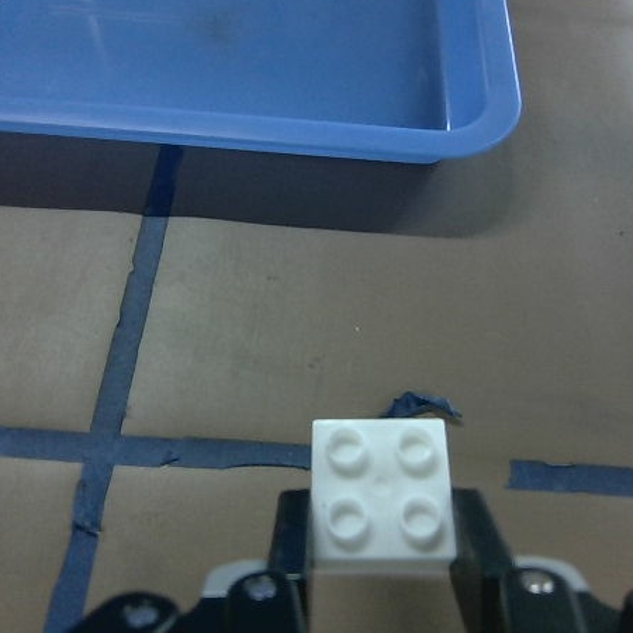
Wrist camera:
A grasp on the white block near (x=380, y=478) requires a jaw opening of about 3.1 cm.
